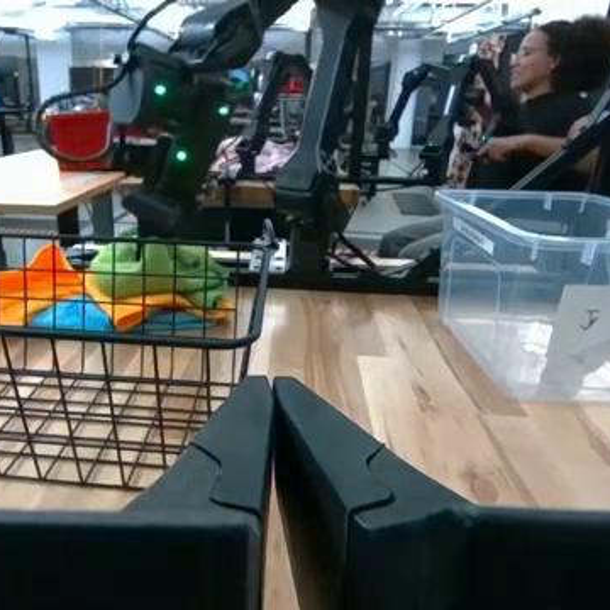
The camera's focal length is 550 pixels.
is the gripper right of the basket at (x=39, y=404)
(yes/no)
Yes
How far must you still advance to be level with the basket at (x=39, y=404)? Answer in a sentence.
For the fingertips to be even with the basket at (x=39, y=404), the arm must advance 315 mm.
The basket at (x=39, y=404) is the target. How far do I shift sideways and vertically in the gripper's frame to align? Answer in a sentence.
Aligning the claw with the basket at (x=39, y=404) in the tool frame takes 170 mm left and 180 mm down.
